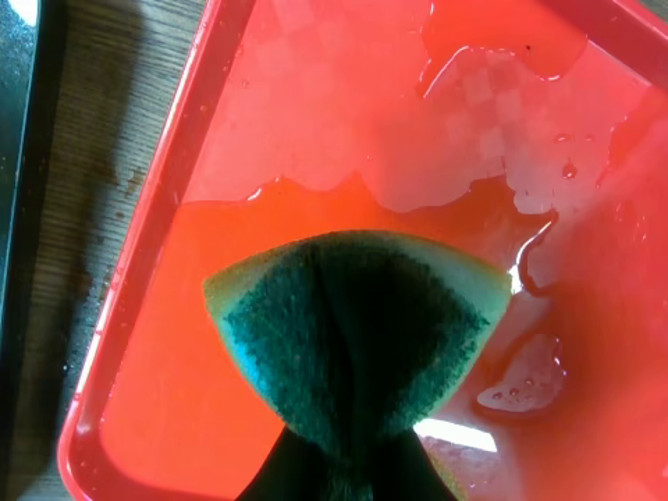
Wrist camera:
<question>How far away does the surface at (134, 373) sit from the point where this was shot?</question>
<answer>Around 203 mm</answer>
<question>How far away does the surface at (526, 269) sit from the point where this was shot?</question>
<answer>Around 221 mm</answer>
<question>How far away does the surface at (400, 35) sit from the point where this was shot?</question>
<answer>Around 174 mm</answer>
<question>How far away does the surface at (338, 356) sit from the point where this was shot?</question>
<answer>Around 71 mm</answer>
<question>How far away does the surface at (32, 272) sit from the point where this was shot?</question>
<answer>Around 180 mm</answer>
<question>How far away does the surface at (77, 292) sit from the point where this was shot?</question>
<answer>Around 186 mm</answer>
